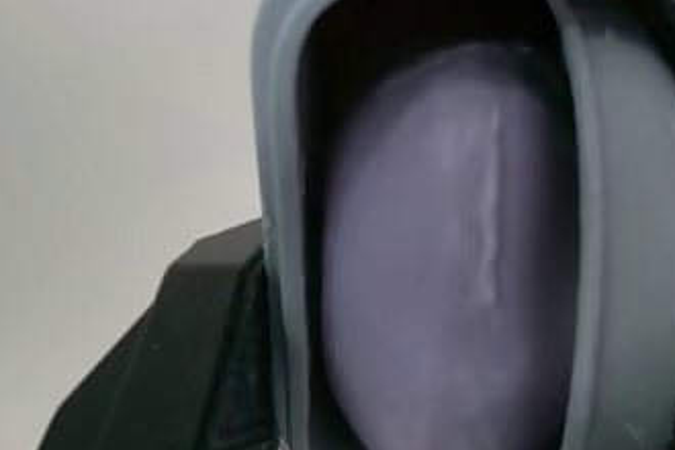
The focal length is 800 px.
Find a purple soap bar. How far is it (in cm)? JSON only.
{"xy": [451, 244], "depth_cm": 6.0}
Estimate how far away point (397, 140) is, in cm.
6.2
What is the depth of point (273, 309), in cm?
7.3
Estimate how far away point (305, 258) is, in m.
0.070
